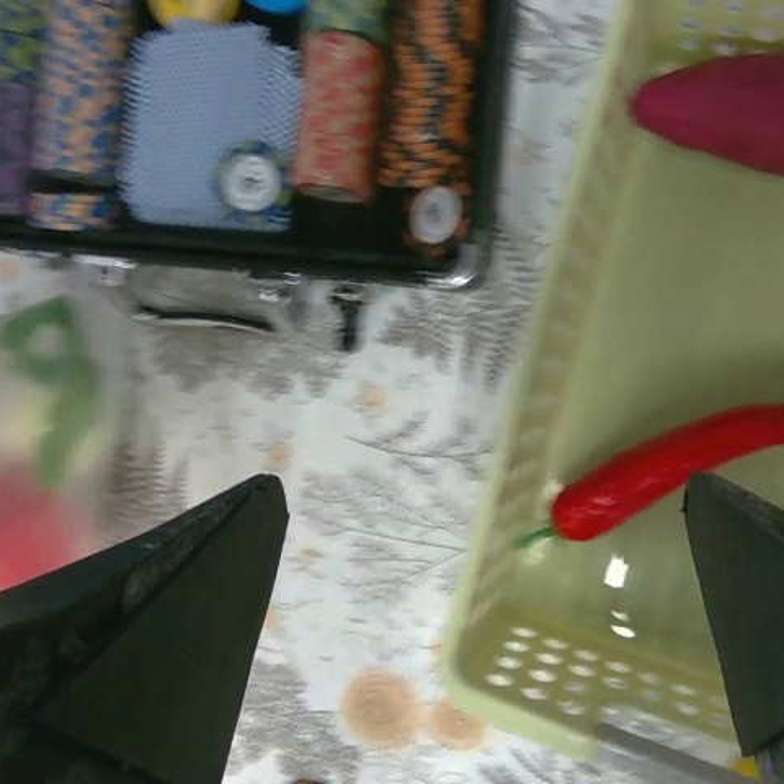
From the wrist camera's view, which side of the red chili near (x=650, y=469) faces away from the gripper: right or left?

right

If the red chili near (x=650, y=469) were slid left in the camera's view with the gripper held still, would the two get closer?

yes

